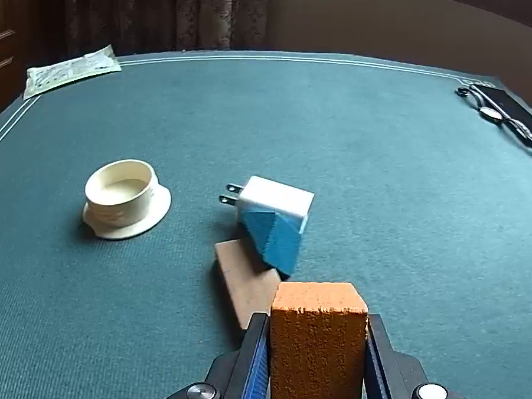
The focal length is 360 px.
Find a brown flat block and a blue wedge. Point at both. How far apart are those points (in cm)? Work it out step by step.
Brown flat block: pixel (242, 281), depth: about 18.6 cm
Blue wedge: pixel (275, 239), depth: about 19.4 cm
Offset in the image plane: about 2.7 cm
Depth offset = 19.4 - 18.6 = 0.8 cm
Straight-line distance = sqrt(offset in the image plane^2 + depth offset^2) = sqrt(2.7^2 + 0.8^2) = 2.8 cm
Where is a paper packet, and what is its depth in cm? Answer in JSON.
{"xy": [71, 77], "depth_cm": 38.1}
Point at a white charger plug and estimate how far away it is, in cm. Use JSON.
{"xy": [275, 201], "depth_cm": 22.1}
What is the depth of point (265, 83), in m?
0.406
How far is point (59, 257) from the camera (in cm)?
19.4
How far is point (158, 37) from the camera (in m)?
0.801
